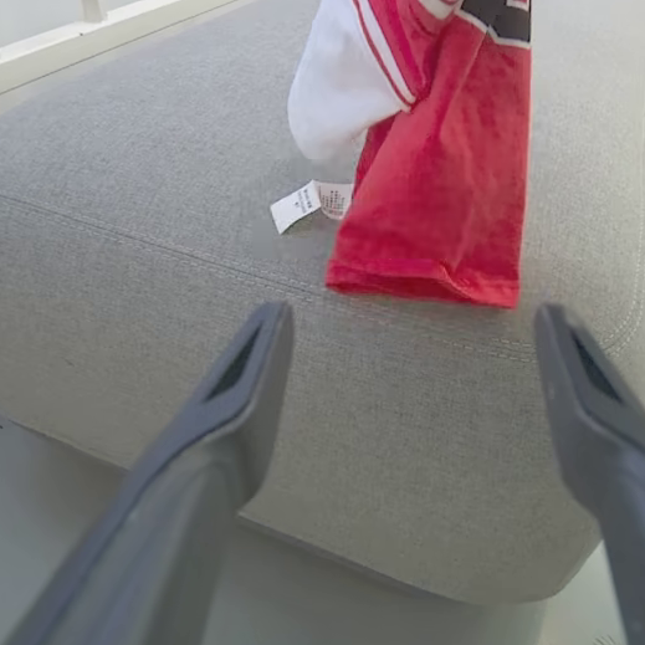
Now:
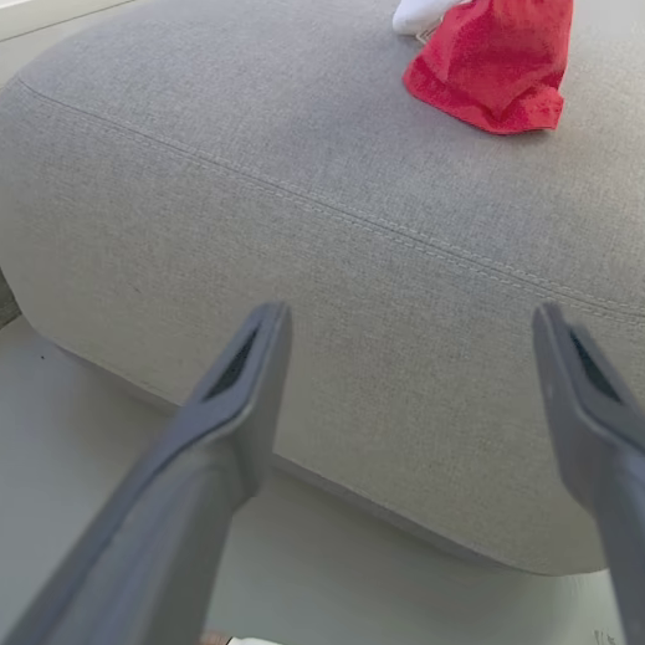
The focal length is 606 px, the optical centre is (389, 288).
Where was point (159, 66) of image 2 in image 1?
[76, 145]
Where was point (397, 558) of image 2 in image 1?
[360, 599]
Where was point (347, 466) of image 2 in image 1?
[292, 517]
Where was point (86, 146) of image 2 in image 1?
[8, 229]
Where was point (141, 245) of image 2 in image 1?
[68, 321]
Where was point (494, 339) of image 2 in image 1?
[407, 389]
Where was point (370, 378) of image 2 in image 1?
[298, 433]
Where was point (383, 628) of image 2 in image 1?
out of view
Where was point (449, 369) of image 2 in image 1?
[369, 420]
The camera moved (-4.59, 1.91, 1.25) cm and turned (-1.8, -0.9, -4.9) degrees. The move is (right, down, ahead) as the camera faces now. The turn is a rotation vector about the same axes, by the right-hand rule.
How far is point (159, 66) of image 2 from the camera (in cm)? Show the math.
In image 1: (76, 145)
Lens distortion: small
With the camera's turn undone = (76, 145) rotated by (1.8, 0.9, 4.9) degrees = (99, 100)
Shift in x = 99 - 159 = -60 px
Pixels from centre = 99 - 389 = -290 px
Depth = (focal length · move right - pixels from centre · move ahead) / shift = (606 · (-4.59) - (-290) · 1.25) / (-60) = (-2781.54 - (-362.5)) / (-60) = -2419.04 / (-60) = 40.3 cm
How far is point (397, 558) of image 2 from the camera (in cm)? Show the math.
In image 1: (360, 599)
Lens distortion: small
With the camera's turn undone = (360, 599) rotated by (1.8, 0.9, 4.9) degrees = (345, 572)
Shift in x = 345 - 397 = -52 px
Pixels from centre = 345 - 389 = -44 px
Depth = (focal length · move right - pixels from centre · move ahead) / shift = (606 · (-4.59) - (-44) · 1.25) / (-52) = (-2781.54 - (-55)) / (-52) = -2726.54 / (-52) = 52.4 cm
